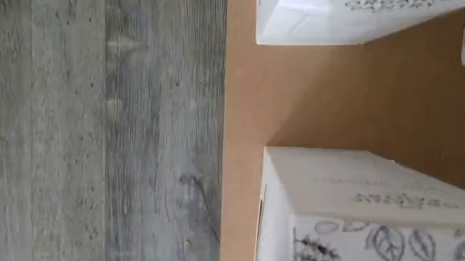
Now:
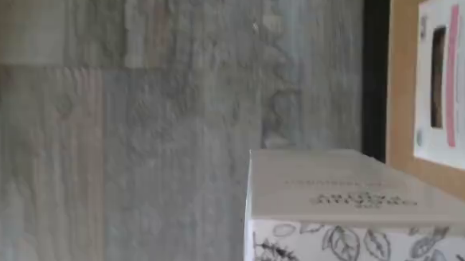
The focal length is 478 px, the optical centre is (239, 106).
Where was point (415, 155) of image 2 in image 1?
[260, 41]
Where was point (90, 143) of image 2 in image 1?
out of view
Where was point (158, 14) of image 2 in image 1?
out of view
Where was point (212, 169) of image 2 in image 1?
[44, 77]
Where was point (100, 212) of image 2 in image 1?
out of view
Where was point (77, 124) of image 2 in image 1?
out of view
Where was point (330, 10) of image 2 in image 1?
out of view
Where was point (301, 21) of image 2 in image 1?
out of view
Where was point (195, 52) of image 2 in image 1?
out of view
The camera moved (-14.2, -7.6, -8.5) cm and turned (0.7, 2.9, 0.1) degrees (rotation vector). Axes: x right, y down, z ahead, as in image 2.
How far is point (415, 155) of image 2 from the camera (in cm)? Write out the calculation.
Match in image 1: (260, 41)
Lens distortion: small
Without the rotation = (260, 41) rotated by (-0.7, -2.9, -0.1) degrees = (236, 47)
Parallax in x = 236 − 415 = -179 px
Pixels from centre = 236 − 239 = -3 px
Depth = (focal length × move right − pixels from centre × move ahead) ÷ parallax = (478 × (-14.2) − (-3) × (-8.5)) ÷ (-179) = (-6787.6 − 25.5) ÷ (-179) = -6813.1 ÷ (-179) = 38.1 cm
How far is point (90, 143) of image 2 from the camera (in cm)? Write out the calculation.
Match in image 1: out of view, so can't triangulate
Depth by eye ≈ 43.4 cm
